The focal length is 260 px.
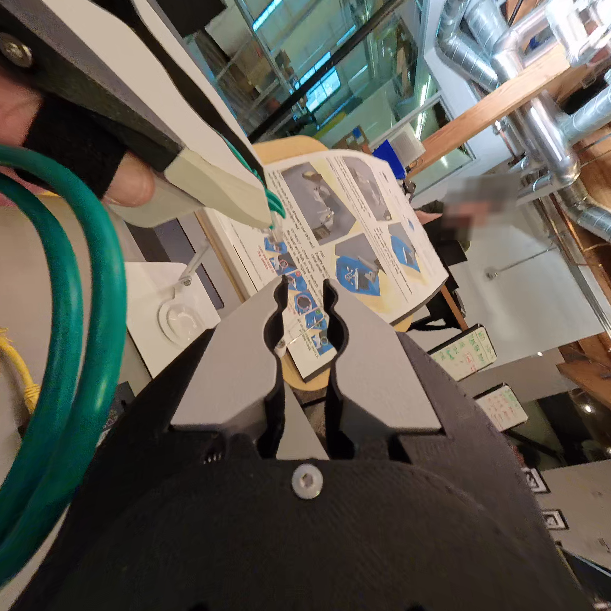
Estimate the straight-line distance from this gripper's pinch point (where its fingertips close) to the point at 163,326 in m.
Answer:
0.31

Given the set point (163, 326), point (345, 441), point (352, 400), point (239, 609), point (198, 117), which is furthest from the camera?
point (345, 441)

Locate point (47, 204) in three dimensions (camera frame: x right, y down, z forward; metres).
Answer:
(-0.320, -0.125, 0.318)

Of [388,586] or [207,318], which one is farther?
[207,318]

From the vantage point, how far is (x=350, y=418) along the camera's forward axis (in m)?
0.07

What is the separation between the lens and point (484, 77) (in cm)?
265.0

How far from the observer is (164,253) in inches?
17.96

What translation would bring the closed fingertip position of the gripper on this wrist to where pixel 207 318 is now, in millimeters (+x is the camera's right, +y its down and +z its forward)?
(-178, 38, 309)

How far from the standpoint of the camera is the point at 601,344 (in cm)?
469.8

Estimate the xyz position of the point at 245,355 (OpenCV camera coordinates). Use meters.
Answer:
(-0.019, 0.016, 0.083)

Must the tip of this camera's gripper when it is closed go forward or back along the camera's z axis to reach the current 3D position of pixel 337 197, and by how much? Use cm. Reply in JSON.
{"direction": "forward", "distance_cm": 24.1}

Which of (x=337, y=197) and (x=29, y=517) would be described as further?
(x=337, y=197)

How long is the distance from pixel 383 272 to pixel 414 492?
367 mm

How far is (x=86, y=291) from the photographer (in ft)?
0.98

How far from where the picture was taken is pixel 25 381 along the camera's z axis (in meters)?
0.23

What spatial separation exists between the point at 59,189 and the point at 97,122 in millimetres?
24

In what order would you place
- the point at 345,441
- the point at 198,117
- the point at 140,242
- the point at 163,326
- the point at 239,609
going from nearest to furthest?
the point at 239,609 < the point at 198,117 < the point at 163,326 < the point at 140,242 < the point at 345,441

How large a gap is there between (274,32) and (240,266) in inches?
225.14

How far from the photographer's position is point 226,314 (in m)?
0.52

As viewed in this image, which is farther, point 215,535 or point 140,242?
point 140,242

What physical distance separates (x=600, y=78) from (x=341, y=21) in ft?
13.11

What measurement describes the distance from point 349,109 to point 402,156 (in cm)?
449.9

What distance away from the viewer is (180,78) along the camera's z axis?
0.11m

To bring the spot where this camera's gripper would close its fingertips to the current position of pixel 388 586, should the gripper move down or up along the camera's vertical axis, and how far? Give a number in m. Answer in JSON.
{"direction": "down", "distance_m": 0.057}

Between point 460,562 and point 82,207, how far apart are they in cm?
11.3

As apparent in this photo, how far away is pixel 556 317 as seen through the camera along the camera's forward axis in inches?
145.76

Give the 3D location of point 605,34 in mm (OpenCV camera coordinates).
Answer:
(1739, -1571, 1487)
